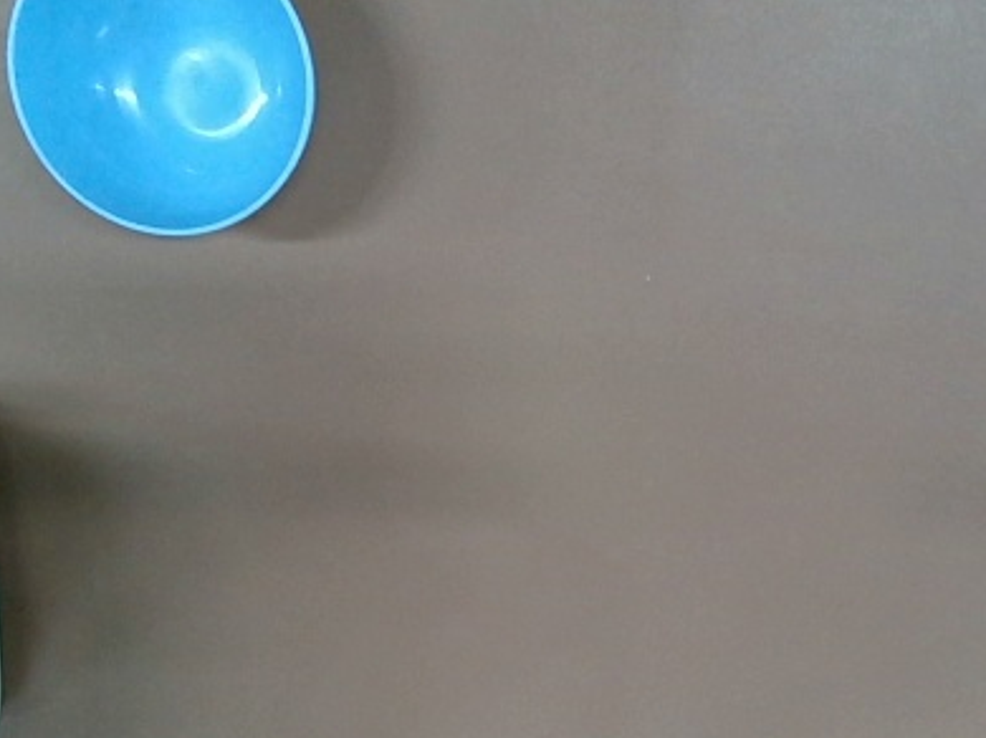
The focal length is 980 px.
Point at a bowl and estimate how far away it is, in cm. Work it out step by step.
Pixel: (163, 74)
Opposite edges: (8, 73), (312, 73)
Apparent span = 312 - 8 = 304 px
True span: about 13.3 cm
Distance from the camera = focal length * true span / apparent span = 980 * 13.3 / 304 = 42.9 cm
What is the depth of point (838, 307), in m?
0.498
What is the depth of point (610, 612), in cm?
54.8
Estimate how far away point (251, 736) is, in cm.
57.6
